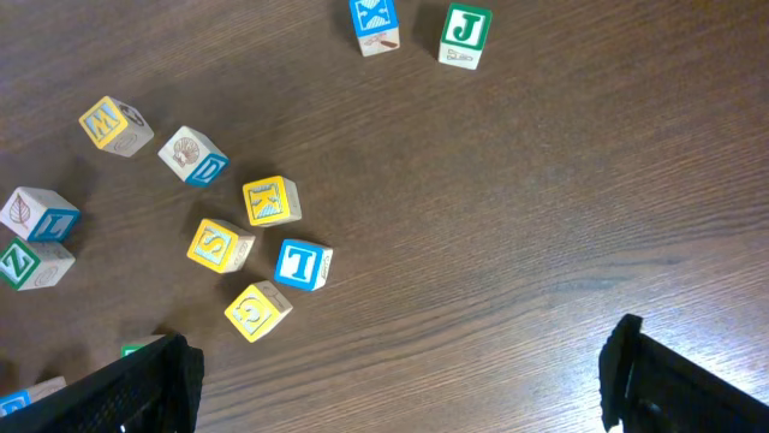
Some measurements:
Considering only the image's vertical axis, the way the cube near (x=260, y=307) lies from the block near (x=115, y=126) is down.
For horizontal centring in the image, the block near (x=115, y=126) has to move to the right.
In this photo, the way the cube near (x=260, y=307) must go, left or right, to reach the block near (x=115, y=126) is left.
